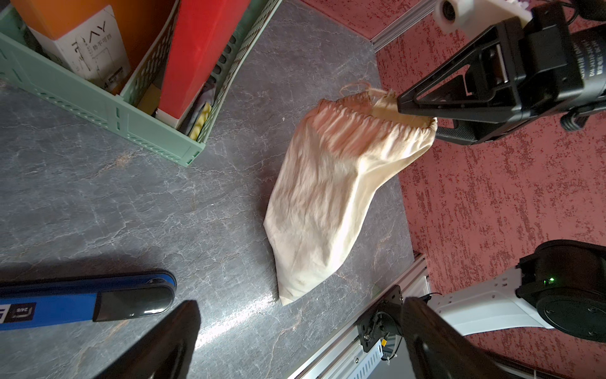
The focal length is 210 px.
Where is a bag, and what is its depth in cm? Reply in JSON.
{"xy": [354, 142], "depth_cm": 20.2}
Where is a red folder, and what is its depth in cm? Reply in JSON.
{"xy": [207, 21], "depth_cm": 11.9}
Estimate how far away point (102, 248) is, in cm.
24.1
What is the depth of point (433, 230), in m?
0.730
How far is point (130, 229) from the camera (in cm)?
25.9
